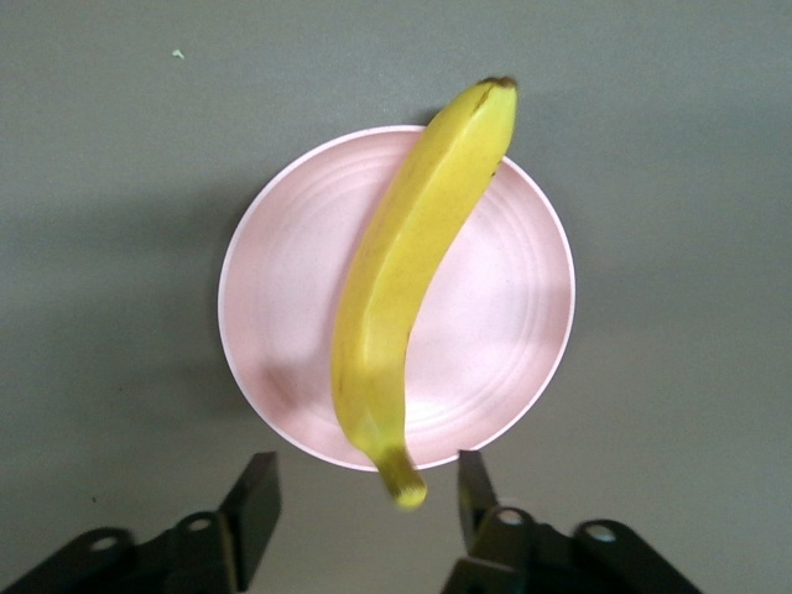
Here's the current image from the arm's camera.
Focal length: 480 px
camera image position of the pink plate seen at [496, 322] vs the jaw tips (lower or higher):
higher
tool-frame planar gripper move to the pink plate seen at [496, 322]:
right 71 millimetres, up 31 millimetres
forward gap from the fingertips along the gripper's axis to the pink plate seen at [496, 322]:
126 millimetres
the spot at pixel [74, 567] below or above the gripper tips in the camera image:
below
